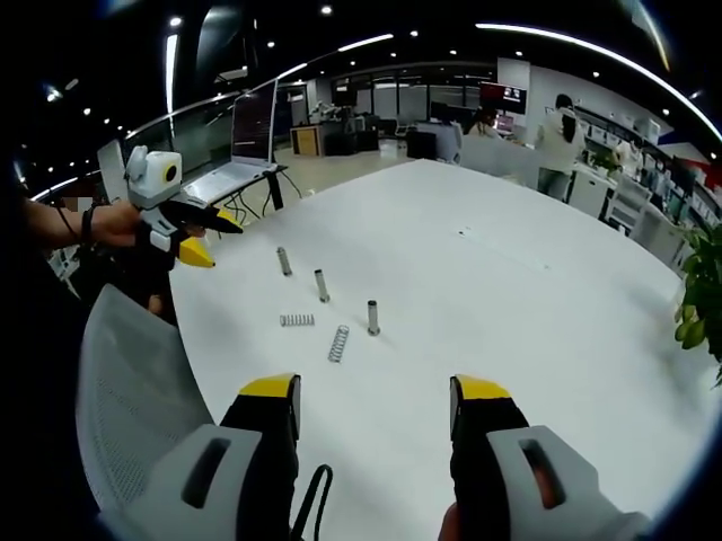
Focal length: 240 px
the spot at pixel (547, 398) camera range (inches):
8.5
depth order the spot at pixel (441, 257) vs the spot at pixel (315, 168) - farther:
spot at pixel (315, 168)
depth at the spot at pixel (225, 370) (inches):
10.9
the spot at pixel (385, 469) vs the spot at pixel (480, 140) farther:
spot at pixel (480, 140)
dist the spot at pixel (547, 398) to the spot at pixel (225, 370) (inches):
17.4
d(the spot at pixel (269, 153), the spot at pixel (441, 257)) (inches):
18.9
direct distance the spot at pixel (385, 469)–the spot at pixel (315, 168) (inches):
177.4
